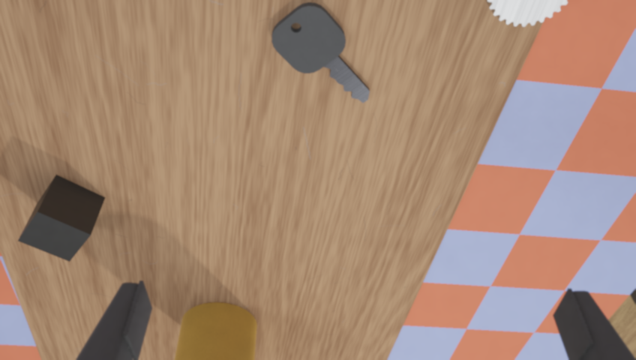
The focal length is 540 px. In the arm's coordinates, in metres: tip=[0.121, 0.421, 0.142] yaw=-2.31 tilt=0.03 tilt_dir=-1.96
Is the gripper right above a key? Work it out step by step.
Key: at (316, 46)
Spot straight below the gripper: (334, 54)
Error right in the picture ~ -0.006 m
Error up in the picture ~ 0.002 m
Picture right, in the arm's axes = (cos(yaw), sin(yaw)) = (cos(-2.31), sin(-2.31)) = (-0.674, -0.739)
Picture up, in the arm's axes = (-sin(yaw), cos(yaw)) = (0.739, -0.674)
Move = error right * picture right + error up * picture up = -0.006 * (-0.674, -0.739) + 0.002 * (0.739, -0.674) = (0.006, 0.003) m
Goal = tip + move = (0.121, 0.421) + (0.006, 0.003) = (0.127, 0.424) m
Length of the move = sqrt(0.006**2 + 0.003**2) = 0.007 m
Lined up (within 0.02 m)? 0.007 < 0.02, so yes
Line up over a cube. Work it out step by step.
Cube: at (62, 219)
Spot straight below the gripper: (334, 54)
Error right in the picture ~ -0.119 m
Error up in the picture ~ -0.073 m
Picture right, in the arm's axes = (cos(yaw), sin(yaw)) = (cos(-2.31), sin(-2.31)) = (-0.674, -0.739)
Picture up, in the arm's axes = (-sin(yaw), cos(yaw)) = (0.739, -0.674)
Move = error right * picture right + error up * picture up = -0.119 * (-0.674, -0.739) + (-0.073) * (0.739, -0.674) = (0.026, 0.137) m
Goal = tip + move = (0.121, 0.421) + (0.026, 0.137) = (0.147, 0.558) m
Length of the move = sqrt(0.026**2 + 0.137**2) = 0.139 m
Lined up before the move (within 0.02 m)? 0.139 >= 0.02, so no
